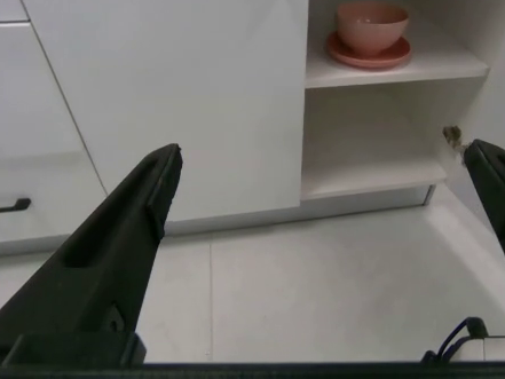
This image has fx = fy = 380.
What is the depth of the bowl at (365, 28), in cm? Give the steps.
Real size: about 12.2 cm
Edges: (337, 28), (404, 28)
Size in pixels = 404 - 337 = 67 px
Depth = focal length * real size / size in pixels = 380 * 12.2 / 67 = 69.2 cm
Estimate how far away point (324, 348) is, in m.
0.692
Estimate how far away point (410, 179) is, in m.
0.849
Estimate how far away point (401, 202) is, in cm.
94.1
